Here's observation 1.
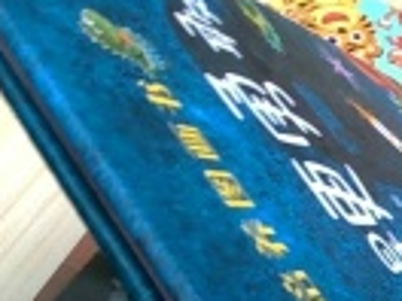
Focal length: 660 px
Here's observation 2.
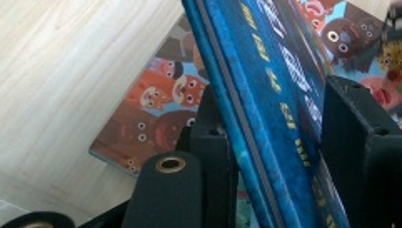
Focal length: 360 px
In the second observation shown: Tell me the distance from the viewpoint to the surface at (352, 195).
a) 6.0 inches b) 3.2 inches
b
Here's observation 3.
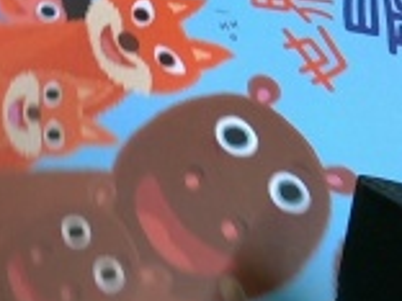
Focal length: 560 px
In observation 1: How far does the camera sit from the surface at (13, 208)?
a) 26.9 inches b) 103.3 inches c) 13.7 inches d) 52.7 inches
c
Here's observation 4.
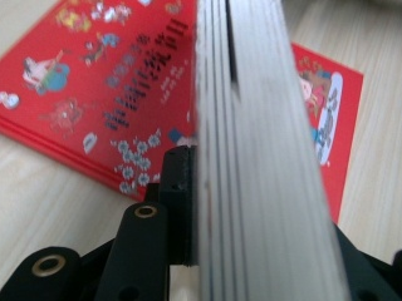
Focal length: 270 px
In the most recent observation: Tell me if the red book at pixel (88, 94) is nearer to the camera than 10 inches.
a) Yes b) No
a
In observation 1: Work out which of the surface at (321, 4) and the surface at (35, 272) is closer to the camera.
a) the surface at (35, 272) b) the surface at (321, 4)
a
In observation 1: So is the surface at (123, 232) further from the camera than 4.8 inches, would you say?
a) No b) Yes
a
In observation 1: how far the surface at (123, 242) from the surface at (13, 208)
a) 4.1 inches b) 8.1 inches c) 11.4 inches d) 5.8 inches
c
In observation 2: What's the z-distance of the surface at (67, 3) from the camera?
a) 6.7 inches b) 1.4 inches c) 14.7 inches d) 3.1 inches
c
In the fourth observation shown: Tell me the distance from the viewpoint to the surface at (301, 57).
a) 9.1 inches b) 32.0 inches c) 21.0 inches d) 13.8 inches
a
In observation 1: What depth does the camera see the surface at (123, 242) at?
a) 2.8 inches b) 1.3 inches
a
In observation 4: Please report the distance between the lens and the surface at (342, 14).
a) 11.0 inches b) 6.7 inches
a
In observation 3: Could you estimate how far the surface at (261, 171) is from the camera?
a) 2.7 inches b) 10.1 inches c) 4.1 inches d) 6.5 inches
c
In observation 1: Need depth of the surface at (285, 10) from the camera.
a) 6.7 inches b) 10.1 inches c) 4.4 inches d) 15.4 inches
d
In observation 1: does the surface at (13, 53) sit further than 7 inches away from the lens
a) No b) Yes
a
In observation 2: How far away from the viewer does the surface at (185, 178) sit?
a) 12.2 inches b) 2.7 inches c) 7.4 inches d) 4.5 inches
b
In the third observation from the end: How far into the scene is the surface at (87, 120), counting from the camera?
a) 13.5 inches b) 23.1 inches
a
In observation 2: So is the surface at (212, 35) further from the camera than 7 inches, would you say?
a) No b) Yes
a
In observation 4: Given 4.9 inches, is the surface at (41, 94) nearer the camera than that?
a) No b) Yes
a
